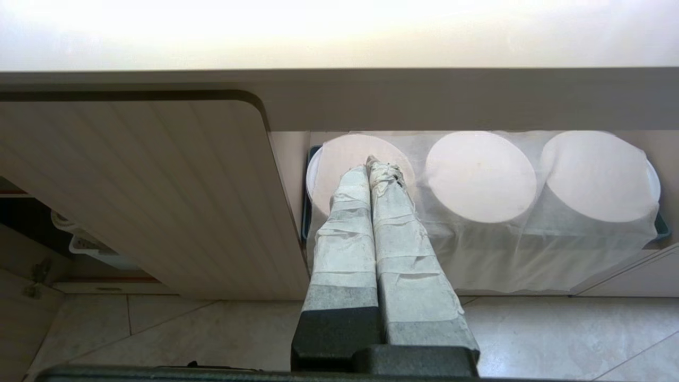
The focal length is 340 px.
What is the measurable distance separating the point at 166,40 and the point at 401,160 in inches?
21.43

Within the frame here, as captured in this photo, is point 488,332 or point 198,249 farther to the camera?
point 488,332

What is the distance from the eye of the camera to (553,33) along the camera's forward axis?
0.34 metres

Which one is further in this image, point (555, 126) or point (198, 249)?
point (198, 249)

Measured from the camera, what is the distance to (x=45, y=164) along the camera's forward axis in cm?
44.9

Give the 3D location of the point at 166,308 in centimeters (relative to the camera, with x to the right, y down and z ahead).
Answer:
(-56.6, 37.3, 109.7)

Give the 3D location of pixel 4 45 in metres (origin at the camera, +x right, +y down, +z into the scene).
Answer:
(-0.347, -0.153, 0.346)

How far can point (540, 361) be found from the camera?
0.99 m

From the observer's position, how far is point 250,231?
2.075ft

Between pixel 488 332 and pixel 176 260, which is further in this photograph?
pixel 488 332

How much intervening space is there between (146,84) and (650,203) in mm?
991

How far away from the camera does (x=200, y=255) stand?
2.469 ft

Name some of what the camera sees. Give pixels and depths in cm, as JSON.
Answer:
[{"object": "covered plates", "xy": [480, 178], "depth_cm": 75.3}]

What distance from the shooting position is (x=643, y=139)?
796mm

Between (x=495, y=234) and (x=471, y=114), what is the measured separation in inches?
16.44

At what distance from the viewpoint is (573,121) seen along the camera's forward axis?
1.315ft

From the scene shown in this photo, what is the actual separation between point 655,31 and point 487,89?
0.599ft

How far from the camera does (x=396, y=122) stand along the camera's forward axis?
0.40 meters
